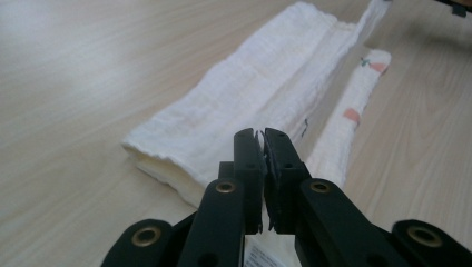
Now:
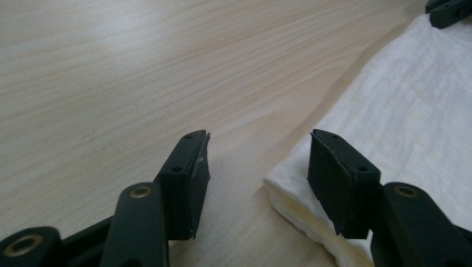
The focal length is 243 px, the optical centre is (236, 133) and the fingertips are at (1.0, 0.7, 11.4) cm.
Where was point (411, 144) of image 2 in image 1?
[248, 102]
